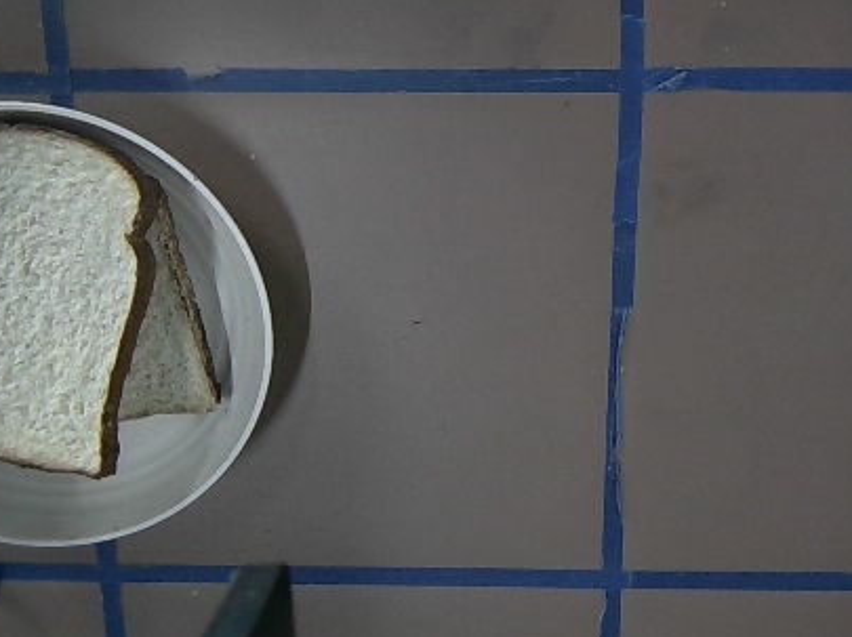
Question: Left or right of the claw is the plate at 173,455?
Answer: Left.

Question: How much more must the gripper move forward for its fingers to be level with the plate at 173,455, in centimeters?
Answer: Around 28.3 cm.

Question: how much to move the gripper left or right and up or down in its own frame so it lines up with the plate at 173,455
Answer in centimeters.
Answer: Left by 16.8 cm, then down by 7.8 cm.

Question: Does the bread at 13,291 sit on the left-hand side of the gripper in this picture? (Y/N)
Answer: Y.

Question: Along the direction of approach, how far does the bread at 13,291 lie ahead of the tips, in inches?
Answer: Around 9.8 in.

